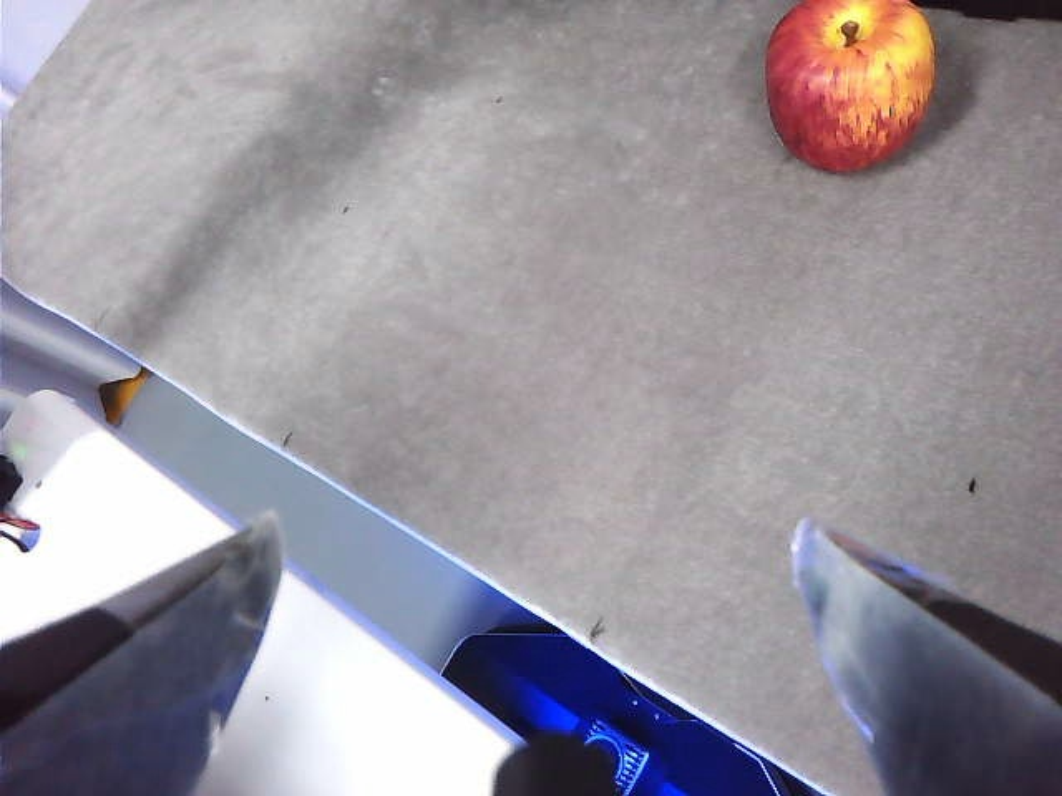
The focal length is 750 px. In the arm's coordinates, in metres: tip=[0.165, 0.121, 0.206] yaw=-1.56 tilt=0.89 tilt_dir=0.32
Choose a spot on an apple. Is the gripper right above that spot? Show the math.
Apple: pixel (850, 62)
Going straight down, the gripper lands at: (713, 671)
Gap right in the image: about 0.086 m
Gap up in the image: about 0.225 m
Image right, in the arm's axes = (cos(yaw), sin(yaw)) = (cos(-1.56), sin(-1.56)) = (0.011, -1.000)
Image up, in the arm's axes = (-sin(yaw), cos(yaw)) = (1.000, 0.011)
Move = gap right * image right + gap up * image up = 0.086 * (0.011, -1.000) + 0.225 * (1.000, 0.011) = (0.226, -0.084) m
Goal = tip + move = (0.165, 0.121) + (0.226, -0.084) = (0.391, 0.037) m
Length of the move = sqrt(0.226^2 + (-0.084)^2) = 0.241 m
Lined up (within 0.02 m)? 0.241 >= 0.02, so no
